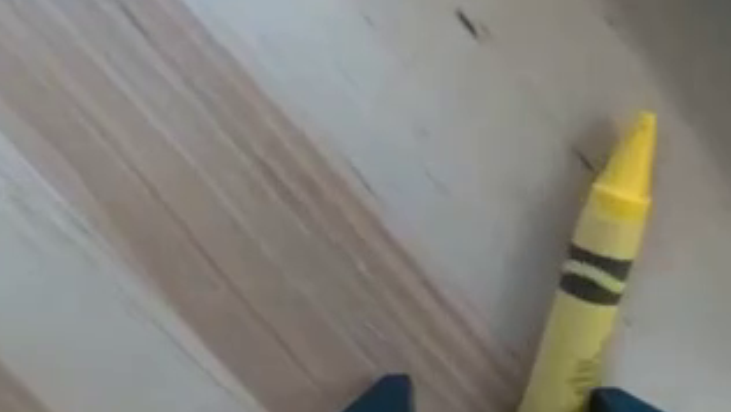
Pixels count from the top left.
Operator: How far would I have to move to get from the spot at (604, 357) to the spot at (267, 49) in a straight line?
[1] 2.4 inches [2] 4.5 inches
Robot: 1
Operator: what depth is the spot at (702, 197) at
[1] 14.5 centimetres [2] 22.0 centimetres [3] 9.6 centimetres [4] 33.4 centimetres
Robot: 3
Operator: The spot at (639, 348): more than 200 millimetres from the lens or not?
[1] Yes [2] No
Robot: 2
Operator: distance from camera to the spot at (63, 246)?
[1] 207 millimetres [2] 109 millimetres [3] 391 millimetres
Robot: 2
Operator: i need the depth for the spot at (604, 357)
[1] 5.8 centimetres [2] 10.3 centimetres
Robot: 2
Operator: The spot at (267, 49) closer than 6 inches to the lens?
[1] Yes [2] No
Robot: 1
